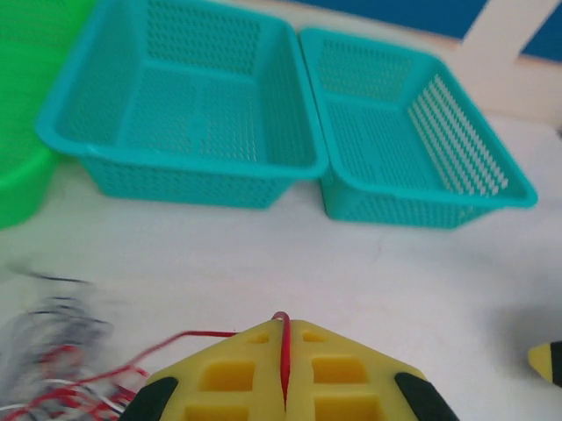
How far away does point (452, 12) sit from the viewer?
1.857 feet

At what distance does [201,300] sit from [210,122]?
267 mm

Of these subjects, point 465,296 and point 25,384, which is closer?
point 25,384

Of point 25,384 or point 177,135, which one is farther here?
point 177,135

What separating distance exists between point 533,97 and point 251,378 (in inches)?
34.92

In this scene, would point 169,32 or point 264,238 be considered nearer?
point 264,238

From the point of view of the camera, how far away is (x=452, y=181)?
0.504 metres

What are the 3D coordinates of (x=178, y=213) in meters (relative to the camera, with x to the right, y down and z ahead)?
(-0.116, 0.004, 0.390)

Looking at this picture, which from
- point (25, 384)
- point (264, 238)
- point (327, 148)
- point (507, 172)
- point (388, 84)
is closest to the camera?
point (25, 384)

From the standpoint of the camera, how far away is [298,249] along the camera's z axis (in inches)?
15.74

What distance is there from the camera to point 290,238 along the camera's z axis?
1.335ft

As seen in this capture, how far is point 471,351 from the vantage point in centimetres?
37.2

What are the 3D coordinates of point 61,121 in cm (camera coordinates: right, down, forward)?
(-19.1, -7.7, 29.7)

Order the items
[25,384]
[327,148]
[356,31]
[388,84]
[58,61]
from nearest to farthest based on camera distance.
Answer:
[25,384] → [327,148] → [58,61] → [356,31] → [388,84]

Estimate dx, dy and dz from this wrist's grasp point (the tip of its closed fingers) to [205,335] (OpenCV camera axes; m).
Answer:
(-0.071, 0.080, 0.222)

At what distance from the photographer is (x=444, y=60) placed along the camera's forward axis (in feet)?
2.072

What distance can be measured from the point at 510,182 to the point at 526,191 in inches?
0.98

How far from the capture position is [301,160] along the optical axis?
38.4 cm

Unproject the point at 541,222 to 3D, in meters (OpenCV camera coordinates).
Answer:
(0.415, 0.020, 0.546)

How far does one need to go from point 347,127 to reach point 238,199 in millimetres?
271

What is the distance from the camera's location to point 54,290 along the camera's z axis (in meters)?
0.307

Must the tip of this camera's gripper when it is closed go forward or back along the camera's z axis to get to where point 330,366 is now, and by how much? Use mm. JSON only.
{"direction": "back", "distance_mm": 21}

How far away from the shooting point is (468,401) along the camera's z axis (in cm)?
33.7

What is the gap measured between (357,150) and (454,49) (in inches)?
11.38

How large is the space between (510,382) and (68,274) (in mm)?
459

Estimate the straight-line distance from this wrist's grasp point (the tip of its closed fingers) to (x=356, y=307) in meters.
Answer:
0.298

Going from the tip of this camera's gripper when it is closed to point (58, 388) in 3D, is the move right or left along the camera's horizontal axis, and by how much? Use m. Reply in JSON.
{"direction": "left", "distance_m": 0.174}
